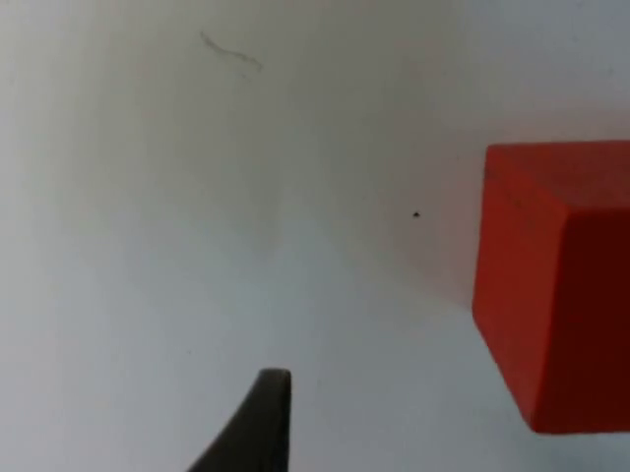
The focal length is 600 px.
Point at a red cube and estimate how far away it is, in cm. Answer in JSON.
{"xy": [552, 304], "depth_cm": 11.3}
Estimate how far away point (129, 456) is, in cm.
19.5
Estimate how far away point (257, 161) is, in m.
0.157
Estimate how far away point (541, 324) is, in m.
0.118
